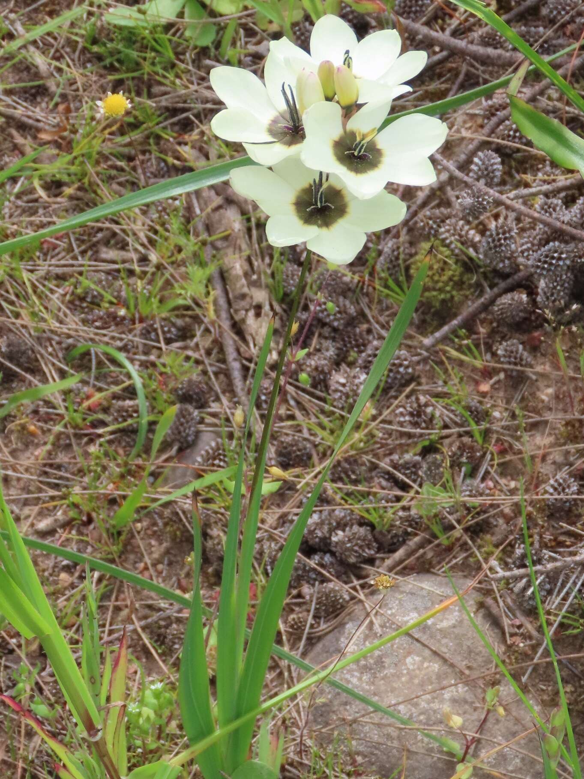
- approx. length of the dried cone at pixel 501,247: 0.022 m.
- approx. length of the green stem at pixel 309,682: 0.092 m.
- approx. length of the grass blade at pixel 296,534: 0.152 m.
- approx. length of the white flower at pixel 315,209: 0.044 m.
